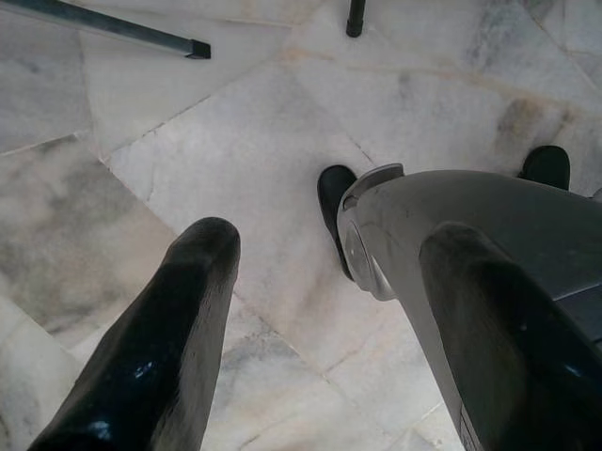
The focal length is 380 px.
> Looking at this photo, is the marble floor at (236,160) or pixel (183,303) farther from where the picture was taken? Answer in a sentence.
Between pixel (183,303) and the marble floor at (236,160), the one that lies farther from the camera is the marble floor at (236,160).
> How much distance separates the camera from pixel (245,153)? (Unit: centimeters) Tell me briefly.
In camera coordinates, pixel (245,153) has a depth of 59.2cm.
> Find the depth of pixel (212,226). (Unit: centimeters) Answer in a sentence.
From where the picture was taken, pixel (212,226) is about 9.4cm away.
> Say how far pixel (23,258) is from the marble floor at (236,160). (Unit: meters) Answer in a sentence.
The actual distance between pixel (23,258) and the marble floor at (236,160) is close to 0.393m.
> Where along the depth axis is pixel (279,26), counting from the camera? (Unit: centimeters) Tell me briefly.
The distance from the camera to pixel (279,26) is 55.9cm.
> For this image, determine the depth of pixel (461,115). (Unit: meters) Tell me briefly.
The distance from the camera to pixel (461,115) is 0.580m.
